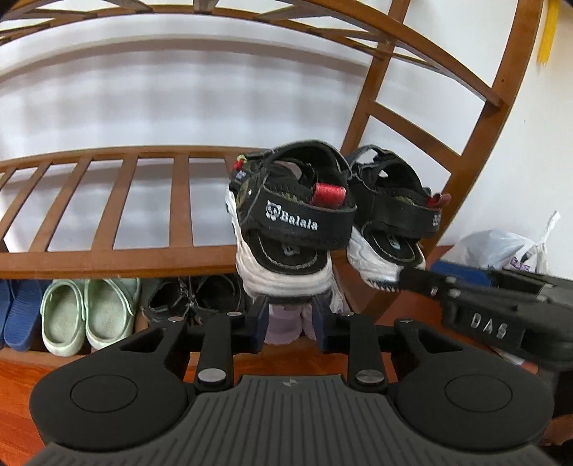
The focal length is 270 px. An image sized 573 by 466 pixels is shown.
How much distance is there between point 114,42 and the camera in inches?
9.13

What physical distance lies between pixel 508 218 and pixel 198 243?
46.92 inches

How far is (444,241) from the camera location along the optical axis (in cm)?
80.4

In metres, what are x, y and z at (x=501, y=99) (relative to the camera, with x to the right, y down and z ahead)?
(0.204, -0.134, 0.177)

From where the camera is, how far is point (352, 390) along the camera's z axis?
0.185ft

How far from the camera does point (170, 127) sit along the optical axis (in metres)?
0.348

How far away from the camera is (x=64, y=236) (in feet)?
1.255

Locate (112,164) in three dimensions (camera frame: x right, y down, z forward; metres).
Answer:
(-0.289, -0.114, 0.349)

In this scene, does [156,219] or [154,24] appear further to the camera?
[156,219]

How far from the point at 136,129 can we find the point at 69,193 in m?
0.160

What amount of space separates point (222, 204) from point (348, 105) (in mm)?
281

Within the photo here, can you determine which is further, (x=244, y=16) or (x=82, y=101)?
(x=82, y=101)

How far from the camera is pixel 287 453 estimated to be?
0.124 feet

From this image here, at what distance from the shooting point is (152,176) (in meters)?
0.388

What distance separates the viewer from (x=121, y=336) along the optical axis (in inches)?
11.02

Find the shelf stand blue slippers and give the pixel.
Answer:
(18, 312)

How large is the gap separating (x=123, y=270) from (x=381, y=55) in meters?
0.417

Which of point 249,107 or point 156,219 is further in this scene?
point 156,219
